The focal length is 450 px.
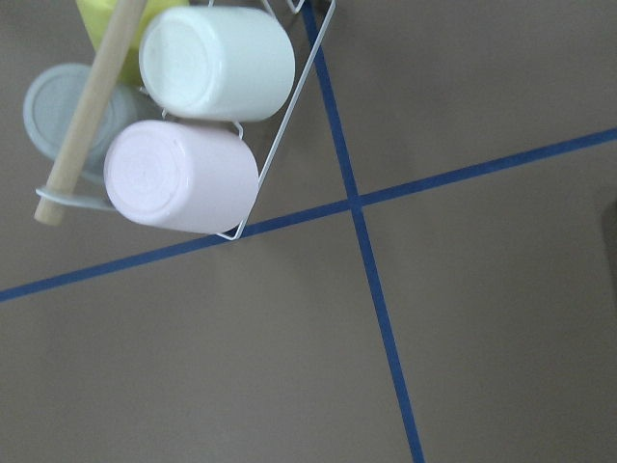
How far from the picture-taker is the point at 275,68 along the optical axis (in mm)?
292

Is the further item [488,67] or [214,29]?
[488,67]

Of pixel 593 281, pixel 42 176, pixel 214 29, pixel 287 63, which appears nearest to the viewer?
pixel 214 29

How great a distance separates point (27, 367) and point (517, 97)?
519mm

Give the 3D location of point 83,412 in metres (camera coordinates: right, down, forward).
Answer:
(-0.217, 0.171, 0.429)

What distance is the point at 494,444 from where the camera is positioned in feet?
1.291

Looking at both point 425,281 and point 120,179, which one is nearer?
point 120,179

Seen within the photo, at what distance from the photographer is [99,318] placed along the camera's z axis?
1.399 ft

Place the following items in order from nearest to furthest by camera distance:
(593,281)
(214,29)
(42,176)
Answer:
(214,29) → (593,281) → (42,176)

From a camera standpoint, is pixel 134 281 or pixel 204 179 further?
pixel 134 281

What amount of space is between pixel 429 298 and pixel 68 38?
1.361 ft

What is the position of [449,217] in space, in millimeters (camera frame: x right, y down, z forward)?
(123, -15, 394)

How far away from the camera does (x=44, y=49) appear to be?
1.402 feet

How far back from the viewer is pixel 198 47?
0.811 ft

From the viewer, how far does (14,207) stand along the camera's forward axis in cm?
43.3

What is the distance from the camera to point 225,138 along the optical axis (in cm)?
29.7

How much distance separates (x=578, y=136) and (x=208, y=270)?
34.6 centimetres

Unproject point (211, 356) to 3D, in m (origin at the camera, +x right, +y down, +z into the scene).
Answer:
(-0.091, 0.114, 0.417)

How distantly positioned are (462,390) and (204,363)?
234 millimetres

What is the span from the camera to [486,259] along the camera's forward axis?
1.285 feet

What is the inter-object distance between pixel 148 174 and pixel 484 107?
0.289 metres

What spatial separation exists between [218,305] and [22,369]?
0.207 metres

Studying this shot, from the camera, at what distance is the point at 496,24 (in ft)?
1.270
